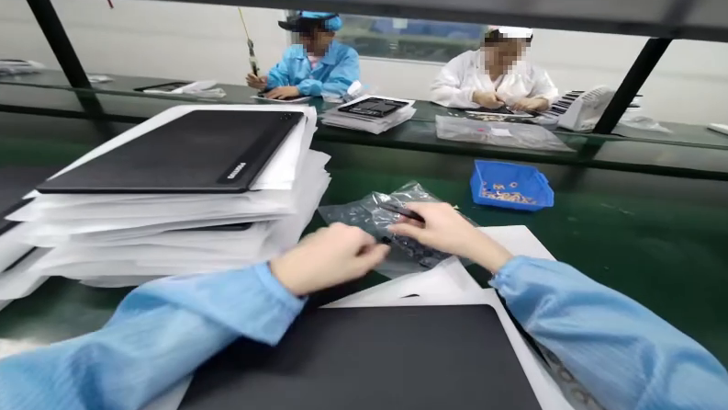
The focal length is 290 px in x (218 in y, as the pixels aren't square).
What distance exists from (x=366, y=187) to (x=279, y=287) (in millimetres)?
356

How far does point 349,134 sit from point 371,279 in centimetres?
66.7

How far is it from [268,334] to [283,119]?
312mm

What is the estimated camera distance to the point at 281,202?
274 millimetres

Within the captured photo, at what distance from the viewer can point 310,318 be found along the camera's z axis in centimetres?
28.5

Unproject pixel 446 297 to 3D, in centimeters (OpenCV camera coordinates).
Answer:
(8.2, 11.5, 30.1)

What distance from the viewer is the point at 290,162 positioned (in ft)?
0.955

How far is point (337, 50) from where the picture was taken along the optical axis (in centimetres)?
124.1

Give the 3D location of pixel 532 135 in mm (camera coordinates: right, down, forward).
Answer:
(563, -306, 864)

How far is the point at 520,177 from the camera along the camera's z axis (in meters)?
0.551

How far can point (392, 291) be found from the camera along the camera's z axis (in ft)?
1.028

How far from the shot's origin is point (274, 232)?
32.3 cm

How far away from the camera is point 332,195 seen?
0.550 metres

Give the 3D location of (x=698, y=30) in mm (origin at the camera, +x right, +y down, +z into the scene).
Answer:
(950, -647, 611)

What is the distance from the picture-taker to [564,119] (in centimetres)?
94.0

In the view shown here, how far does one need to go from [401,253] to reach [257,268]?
0.199 metres
